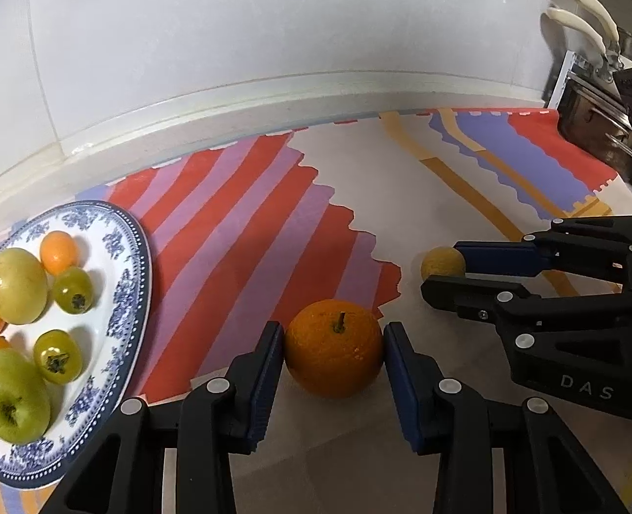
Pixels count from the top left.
Input: distance from camera to pixel (158, 174), in centimetres? Just the number.
Output: 22.2
Input: What is the range offset of pixel (311, 61) behind pixel (175, 68), in centimetres? Just the number.
Output: 4.6
Input: Quick check: how far is pixel (175, 68) from pixel (247, 320), in centimetres? Just the number.
Output: 20.3
